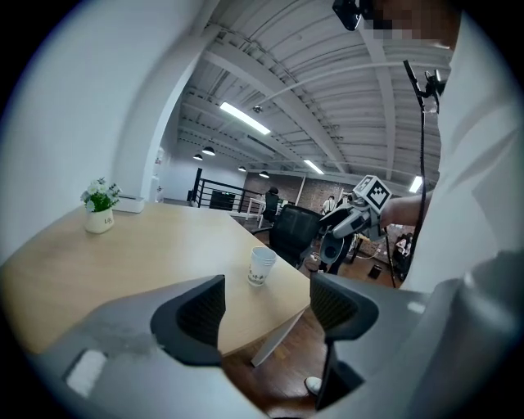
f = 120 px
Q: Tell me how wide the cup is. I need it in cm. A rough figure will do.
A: 6 centimeters
